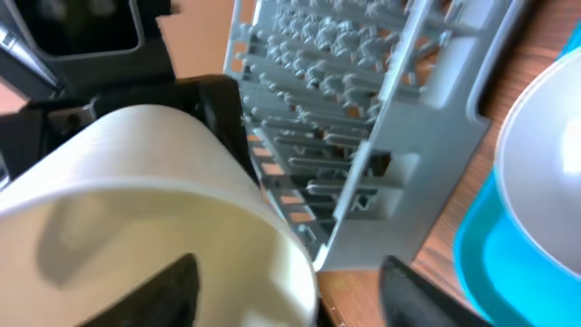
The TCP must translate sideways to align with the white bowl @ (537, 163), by 5.9 in to the right.
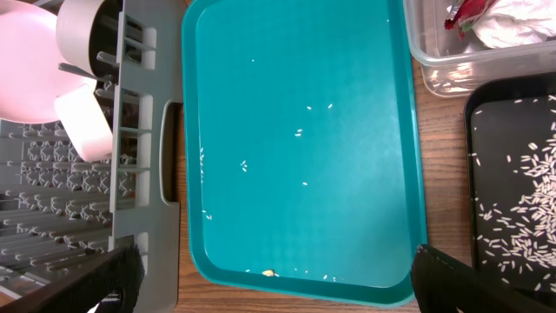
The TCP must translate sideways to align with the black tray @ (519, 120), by 8.5 in to the right.
